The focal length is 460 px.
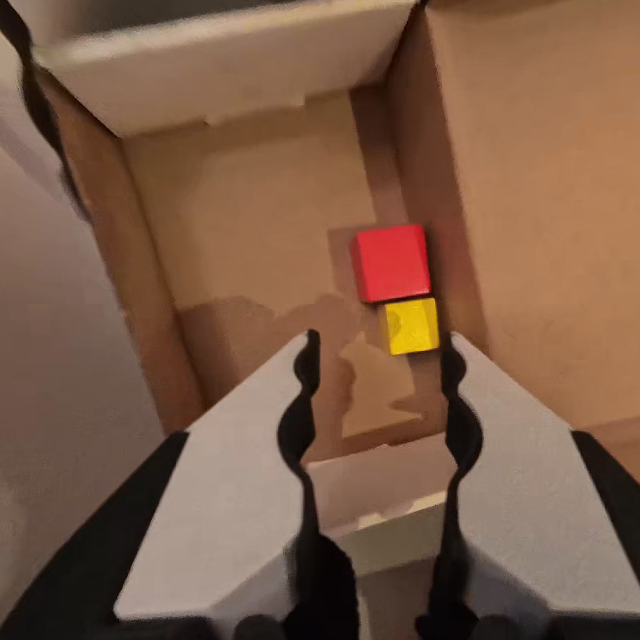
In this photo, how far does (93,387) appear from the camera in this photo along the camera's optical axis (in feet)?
0.642

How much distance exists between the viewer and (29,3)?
0.189m

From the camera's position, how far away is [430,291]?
18.7cm

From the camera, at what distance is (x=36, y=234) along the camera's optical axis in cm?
19.2

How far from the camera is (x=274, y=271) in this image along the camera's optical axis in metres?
0.197

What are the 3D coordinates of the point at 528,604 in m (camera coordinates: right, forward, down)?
(0.029, 0.055, 0.039)

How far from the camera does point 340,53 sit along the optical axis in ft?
0.533

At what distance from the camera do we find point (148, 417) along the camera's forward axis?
197 millimetres

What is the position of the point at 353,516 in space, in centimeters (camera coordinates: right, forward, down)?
(1.2, 15.2, 6.9)

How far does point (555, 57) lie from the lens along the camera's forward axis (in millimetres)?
134

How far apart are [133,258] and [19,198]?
57 mm

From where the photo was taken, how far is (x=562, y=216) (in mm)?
137

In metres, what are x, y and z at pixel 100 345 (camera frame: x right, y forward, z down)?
(-0.084, 0.195, 0.013)
